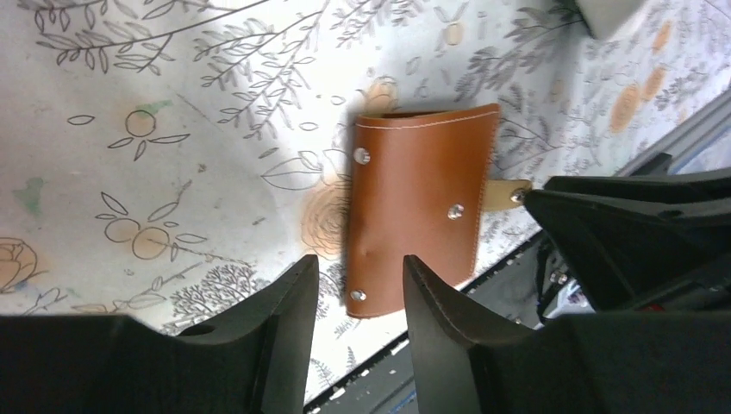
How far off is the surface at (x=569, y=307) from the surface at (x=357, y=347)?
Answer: 0.258m
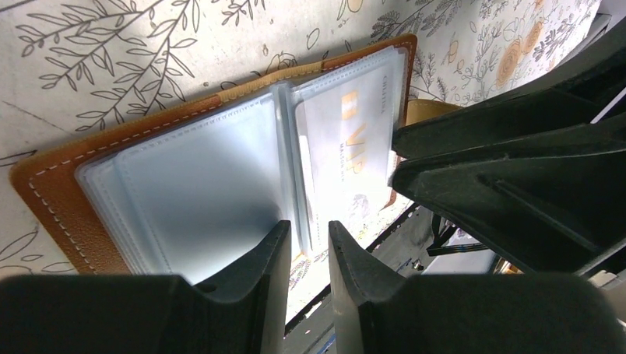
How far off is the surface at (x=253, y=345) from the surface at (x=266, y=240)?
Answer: 0.056m
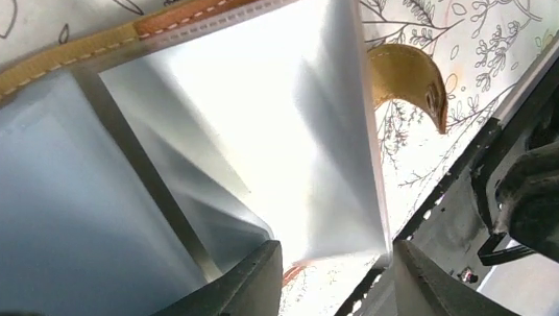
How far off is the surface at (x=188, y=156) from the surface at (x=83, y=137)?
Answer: 0.027m
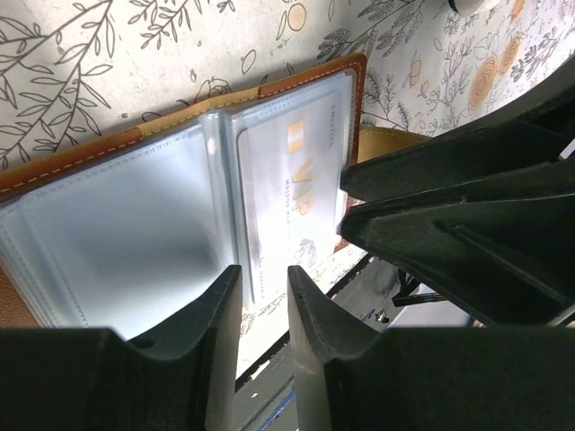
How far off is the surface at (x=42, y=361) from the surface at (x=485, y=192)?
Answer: 0.132m
